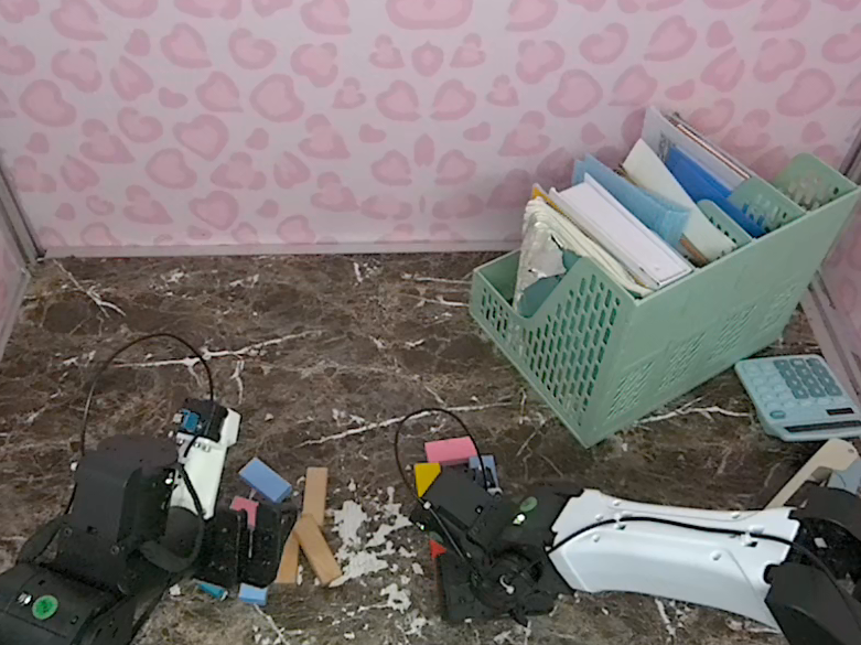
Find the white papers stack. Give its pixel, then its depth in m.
(564, 219), 0.897 m
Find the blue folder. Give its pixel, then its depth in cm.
(700, 181), 99.5 cm
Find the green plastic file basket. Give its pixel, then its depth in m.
(606, 358), 0.896 m
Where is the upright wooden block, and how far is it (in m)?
(316, 475), 0.986 m
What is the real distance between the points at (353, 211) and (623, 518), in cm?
73.8
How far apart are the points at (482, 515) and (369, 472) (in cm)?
31.0
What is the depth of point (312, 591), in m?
0.908
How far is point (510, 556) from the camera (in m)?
0.649
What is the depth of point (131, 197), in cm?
121.1
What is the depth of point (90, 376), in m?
1.100
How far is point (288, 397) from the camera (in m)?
1.072
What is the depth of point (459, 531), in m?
0.716
